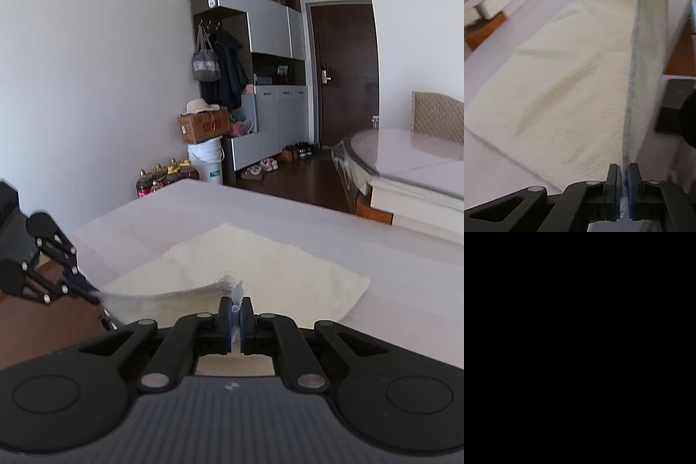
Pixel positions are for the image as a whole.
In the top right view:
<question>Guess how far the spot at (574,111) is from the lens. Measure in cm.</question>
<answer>Around 24.3cm.</answer>
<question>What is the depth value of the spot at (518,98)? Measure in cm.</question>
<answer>About 29.6cm.</answer>
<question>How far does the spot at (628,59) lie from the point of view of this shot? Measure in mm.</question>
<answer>It's about 262mm away.</answer>
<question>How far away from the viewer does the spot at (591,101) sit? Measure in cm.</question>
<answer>Looks like 24.2cm.</answer>
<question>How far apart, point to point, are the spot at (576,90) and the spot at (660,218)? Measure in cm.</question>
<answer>Somewhere around 18.3cm.</answer>
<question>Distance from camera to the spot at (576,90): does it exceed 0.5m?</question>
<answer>no</answer>
